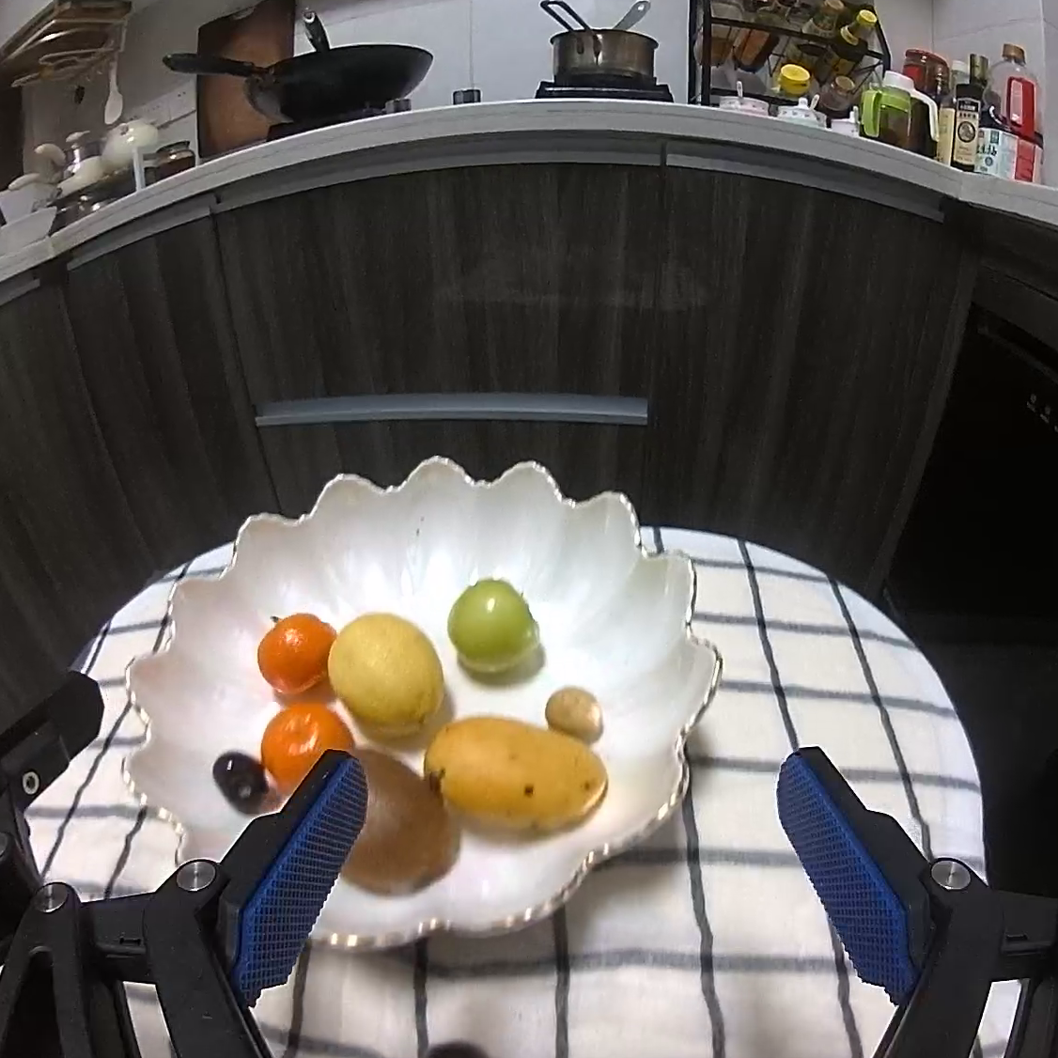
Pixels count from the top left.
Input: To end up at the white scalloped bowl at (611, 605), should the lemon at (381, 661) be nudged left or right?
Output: right
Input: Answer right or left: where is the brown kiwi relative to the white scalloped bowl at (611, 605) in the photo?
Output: left
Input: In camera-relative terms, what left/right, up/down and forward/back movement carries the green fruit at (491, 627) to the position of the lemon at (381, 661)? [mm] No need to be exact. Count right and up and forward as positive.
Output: -47, -14, -32
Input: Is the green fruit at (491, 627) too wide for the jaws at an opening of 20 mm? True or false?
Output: True.
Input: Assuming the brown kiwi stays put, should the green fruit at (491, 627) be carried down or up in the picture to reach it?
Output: down
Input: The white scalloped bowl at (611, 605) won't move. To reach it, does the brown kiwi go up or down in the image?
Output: up
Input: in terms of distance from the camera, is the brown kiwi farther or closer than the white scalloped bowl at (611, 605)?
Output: closer
